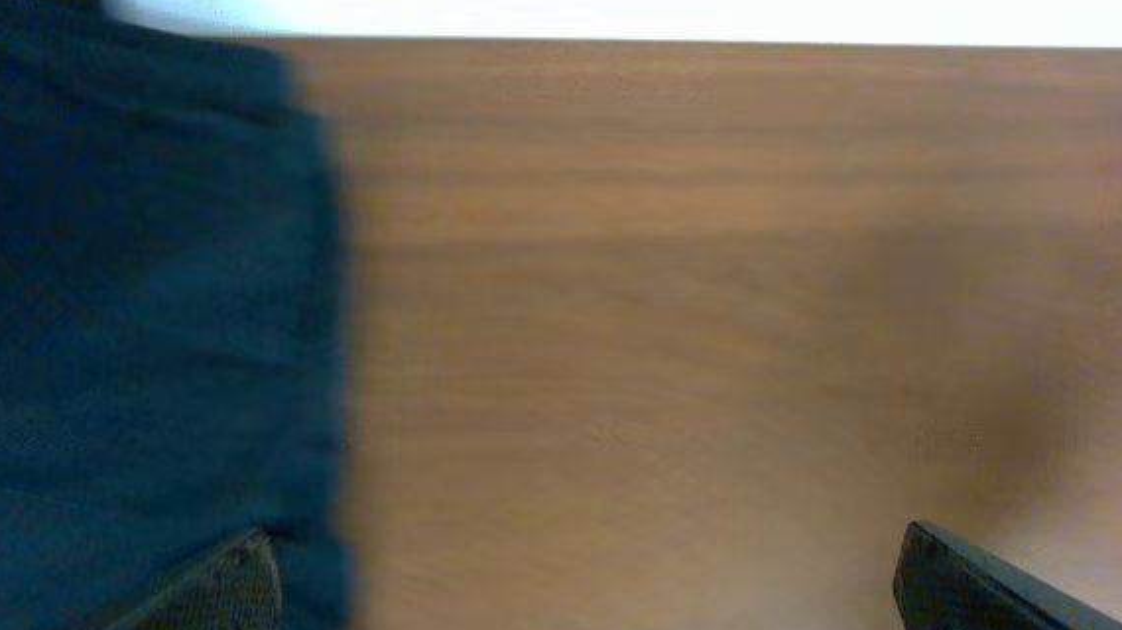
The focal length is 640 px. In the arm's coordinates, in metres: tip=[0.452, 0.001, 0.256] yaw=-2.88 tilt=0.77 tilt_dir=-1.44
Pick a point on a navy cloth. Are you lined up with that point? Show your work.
Navy cloth: at (150, 247)
Where the gripper would land if lowered straight down: (530, 542)
Error right in the image ≈ -0.196 m
Error up in the image ≈ 0.139 m
Image right, in the arm's axes = (cos(yaw), sin(yaw)) = (cos(-2.88), sin(-2.88)) = (-0.966, -0.259)
Image up, in the arm's axes = (-sin(yaw), cos(yaw)) = (0.259, -0.966)
Move = error right × image right + error up × image up = -0.196 × (-0.966, -0.259) + 0.139 × (0.259, -0.966) = (0.225, -0.084) m
Target = tip + move = (0.452, 0.001) + (0.225, -0.084) = (0.677, -0.083) m
Length of the move = √(0.225² + (-0.084)²) = 0.240 m
Lined up (within 0.02 m)? 0.240 ≥ 0.02, so no
